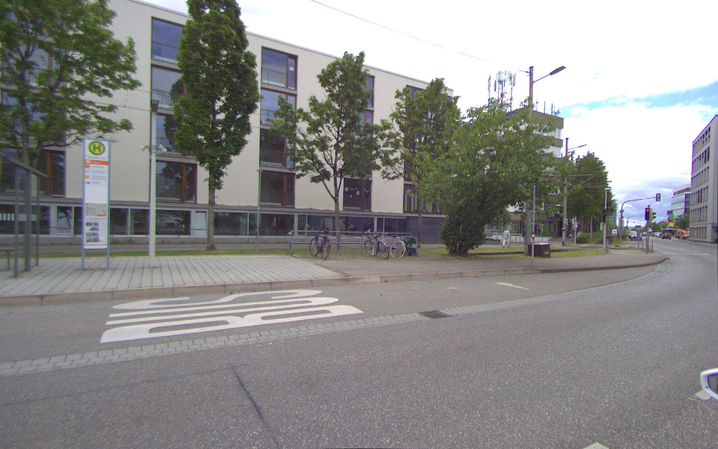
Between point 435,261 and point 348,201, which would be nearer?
point 435,261

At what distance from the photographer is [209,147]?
55.7 feet

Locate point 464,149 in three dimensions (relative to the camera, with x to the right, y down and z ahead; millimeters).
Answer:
(3648, -2650, 13073)

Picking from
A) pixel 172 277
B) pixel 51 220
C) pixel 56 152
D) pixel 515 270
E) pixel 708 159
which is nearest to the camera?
pixel 172 277

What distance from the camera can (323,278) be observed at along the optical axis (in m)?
9.06

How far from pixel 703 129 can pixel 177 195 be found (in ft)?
287

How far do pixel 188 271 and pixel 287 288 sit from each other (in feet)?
8.61

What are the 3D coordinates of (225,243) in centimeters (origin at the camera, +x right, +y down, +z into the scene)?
(-777, 87, 2101)

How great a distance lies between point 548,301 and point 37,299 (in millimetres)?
9739

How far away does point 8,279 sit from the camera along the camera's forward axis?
7.11m

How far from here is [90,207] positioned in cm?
902

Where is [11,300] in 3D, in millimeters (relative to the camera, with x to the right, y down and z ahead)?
(-5820, 1165, 6111)

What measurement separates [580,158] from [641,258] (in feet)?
134

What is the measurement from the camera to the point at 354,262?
1185 cm

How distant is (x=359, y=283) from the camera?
9.23 metres

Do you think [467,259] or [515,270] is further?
[467,259]

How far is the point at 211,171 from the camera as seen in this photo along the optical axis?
56.2ft

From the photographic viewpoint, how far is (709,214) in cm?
6240

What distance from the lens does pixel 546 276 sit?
1174 centimetres

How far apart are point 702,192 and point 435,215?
67.0 meters

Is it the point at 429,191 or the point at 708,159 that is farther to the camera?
the point at 708,159

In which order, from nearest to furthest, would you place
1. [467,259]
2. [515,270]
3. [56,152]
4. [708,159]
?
[515,270] → [467,259] → [56,152] → [708,159]

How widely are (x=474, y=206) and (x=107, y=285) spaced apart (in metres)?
14.0
